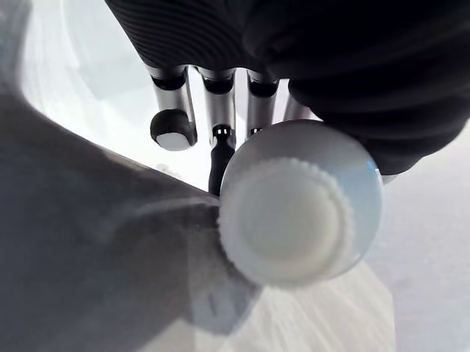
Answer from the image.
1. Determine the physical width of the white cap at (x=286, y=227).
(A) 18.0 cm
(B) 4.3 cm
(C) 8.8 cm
(B)
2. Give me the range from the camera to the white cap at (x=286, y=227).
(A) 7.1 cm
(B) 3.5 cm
(A)
